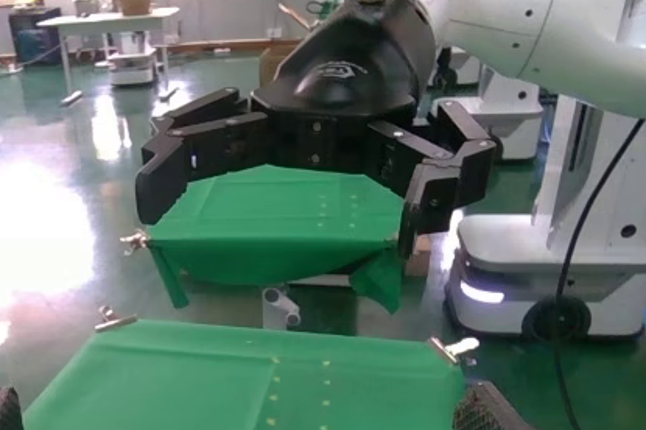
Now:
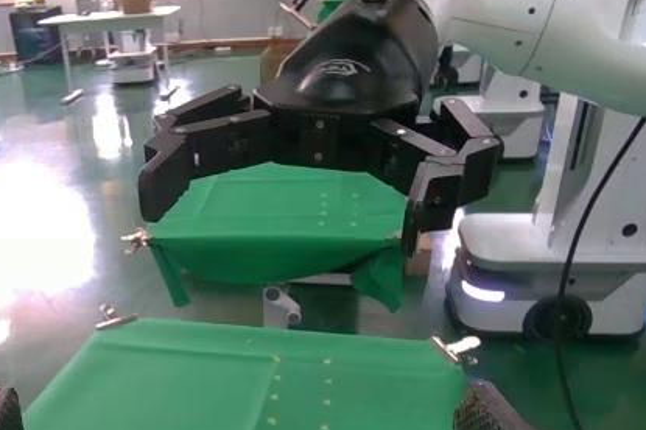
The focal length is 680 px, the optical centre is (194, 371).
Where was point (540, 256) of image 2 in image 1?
[539, 257]
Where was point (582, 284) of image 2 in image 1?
[581, 285]
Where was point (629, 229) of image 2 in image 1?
[628, 230]
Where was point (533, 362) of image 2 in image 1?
[531, 363]
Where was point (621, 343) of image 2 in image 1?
[620, 344]
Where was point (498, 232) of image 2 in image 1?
[497, 233]
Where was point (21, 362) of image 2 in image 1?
[20, 363]
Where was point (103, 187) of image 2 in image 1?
[102, 189]
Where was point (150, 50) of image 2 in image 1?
[149, 52]
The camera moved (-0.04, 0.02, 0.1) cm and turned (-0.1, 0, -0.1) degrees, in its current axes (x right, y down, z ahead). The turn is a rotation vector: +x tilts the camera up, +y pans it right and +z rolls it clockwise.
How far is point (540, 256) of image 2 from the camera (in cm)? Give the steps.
In image 1: (539, 257)
Lens distortion: small
With the camera's turn undone = (539, 257) rotated by (0.1, 0, 0.1) degrees = (539, 256)
Parallax in x = 539 - 540 = -1 px, too small to triangulate
Estimated depth ≈ 207.8 cm
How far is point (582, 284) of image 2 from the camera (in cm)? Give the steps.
In image 1: (581, 285)
Lens distortion: small
With the camera's turn undone = (581, 285) rotated by (0.1, 0, 0.1) degrees = (581, 284)
Parallax in x = 581 - 582 = -1 px, too small to triangulate
Estimated depth ≈ 195.7 cm
